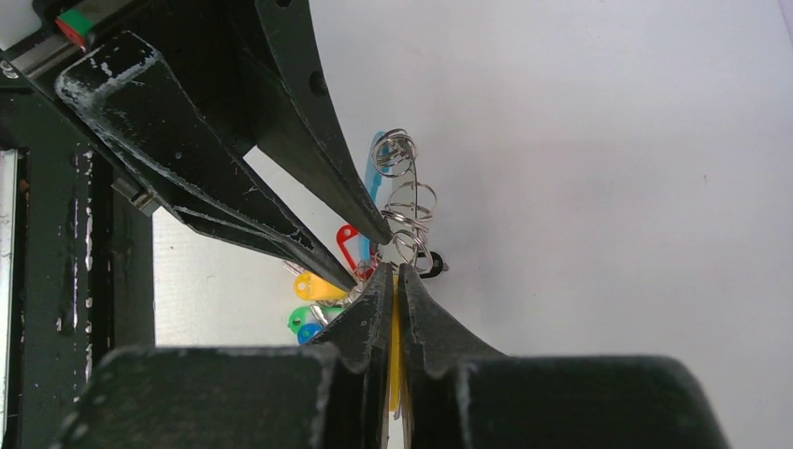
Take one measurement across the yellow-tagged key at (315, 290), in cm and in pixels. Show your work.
Actual span ≈ 3.3 cm
Endpoints: (295, 278), (331, 300)
Span in pixels = sqrt((331 - 295)^2 + (300 - 278)^2) = 42 px
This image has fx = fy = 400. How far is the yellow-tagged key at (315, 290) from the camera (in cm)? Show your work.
Distance = focal length * actual span / span in pixels = 400 * 3.3 / 42 = 31.4 cm
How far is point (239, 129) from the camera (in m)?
0.169
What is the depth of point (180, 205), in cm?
15.1
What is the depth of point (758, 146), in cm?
43.4
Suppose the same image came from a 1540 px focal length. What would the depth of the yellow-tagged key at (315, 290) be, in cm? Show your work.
Distance = focal length * actual span / span in pixels = 1540 * 3.3 / 42 = 121.0 cm
